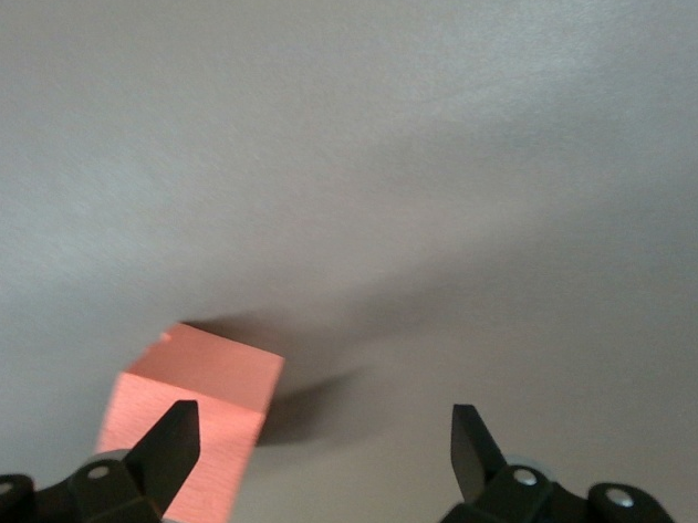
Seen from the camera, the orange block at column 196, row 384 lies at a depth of 0.17 m.
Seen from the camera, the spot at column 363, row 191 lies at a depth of 0.21 m.
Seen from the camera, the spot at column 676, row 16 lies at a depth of 0.20 m.
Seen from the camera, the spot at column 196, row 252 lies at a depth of 0.22 m.
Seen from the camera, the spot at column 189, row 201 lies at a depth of 0.21 m.
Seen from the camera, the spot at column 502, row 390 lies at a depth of 0.23 m.
